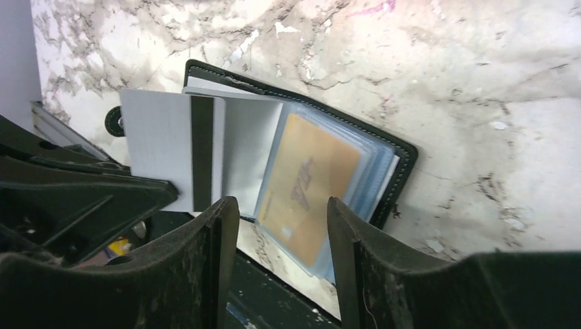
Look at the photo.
- depth of the yellowish-gold card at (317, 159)
Use a full sentence.
- The photo places the yellowish-gold card at a depth of 17.4 cm.
- Give the horizontal offset in the image from the fingertips to the yellowish-gold card. Use a full sentence.
- For the fingers to line up with the yellowish-gold card, the hand should shift 2.0 cm to the right.
